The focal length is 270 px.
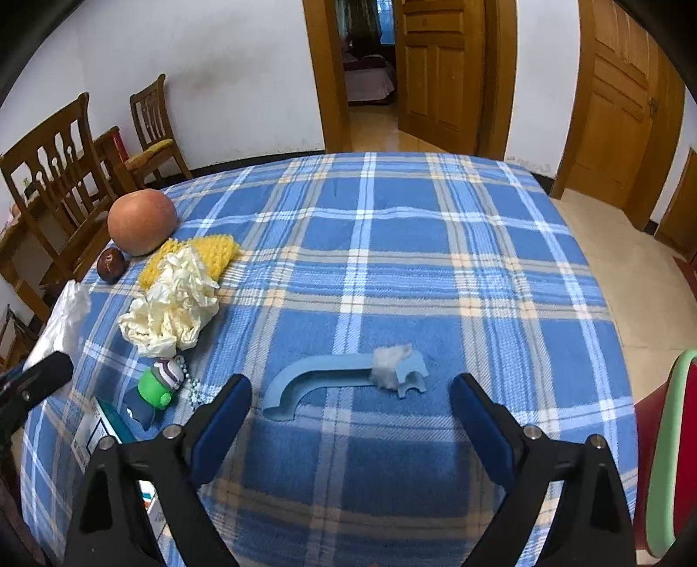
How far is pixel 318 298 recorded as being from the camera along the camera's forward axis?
6.10 inches

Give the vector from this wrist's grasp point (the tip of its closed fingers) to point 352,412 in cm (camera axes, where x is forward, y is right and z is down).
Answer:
(-1.5, 0.0, 1.3)

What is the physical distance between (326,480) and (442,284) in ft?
0.398

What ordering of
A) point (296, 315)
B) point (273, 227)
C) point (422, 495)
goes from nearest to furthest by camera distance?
point (422, 495), point (296, 315), point (273, 227)

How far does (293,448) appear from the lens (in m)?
0.106

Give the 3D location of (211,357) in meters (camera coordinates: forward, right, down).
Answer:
(0.138, -0.080, 0.031)

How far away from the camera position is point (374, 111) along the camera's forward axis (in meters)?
2.254

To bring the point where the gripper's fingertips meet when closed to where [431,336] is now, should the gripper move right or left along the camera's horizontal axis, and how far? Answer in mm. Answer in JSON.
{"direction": "right", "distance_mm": 41}

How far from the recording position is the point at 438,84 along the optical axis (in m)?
1.202

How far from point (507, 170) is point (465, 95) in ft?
4.763

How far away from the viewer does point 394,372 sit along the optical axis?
0.345 ft

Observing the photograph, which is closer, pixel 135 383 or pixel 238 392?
pixel 238 392

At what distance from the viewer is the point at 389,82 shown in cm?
220.0

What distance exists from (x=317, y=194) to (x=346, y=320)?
13.4cm

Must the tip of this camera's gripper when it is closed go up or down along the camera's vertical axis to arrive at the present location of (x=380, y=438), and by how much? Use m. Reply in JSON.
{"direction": "down", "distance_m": 0.023}

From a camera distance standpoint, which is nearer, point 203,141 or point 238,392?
point 238,392

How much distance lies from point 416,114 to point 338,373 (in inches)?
81.39

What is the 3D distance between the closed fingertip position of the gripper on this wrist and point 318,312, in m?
0.041

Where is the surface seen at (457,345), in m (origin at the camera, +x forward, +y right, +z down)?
(0.127, 0.055, 0.021)

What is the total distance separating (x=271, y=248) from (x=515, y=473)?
189 millimetres

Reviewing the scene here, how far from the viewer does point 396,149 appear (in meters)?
1.558

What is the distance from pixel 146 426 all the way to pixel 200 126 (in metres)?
1.818

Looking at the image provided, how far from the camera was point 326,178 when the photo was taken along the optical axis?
0.241 m

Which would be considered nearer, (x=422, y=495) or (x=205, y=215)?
(x=422, y=495)

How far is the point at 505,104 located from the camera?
2.764 ft

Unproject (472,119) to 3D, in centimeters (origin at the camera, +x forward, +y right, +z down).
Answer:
(116.5, 71.7, -106.8)

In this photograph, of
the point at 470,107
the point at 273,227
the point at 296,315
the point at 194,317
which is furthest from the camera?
the point at 470,107
